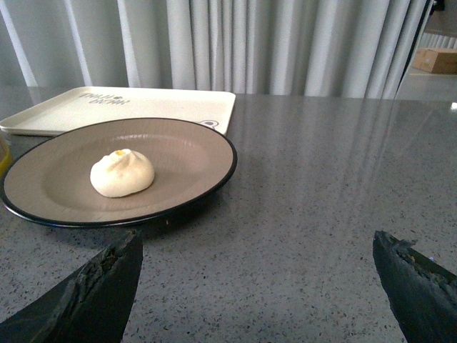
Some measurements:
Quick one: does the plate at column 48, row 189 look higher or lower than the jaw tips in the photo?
Higher.

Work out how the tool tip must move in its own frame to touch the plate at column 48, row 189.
17.6 centimeters to the left, then 7.3 centimeters down, then 14.3 centimeters forward.

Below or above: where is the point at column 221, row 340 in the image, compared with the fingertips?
Below.

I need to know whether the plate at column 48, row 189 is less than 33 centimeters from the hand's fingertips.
Yes.

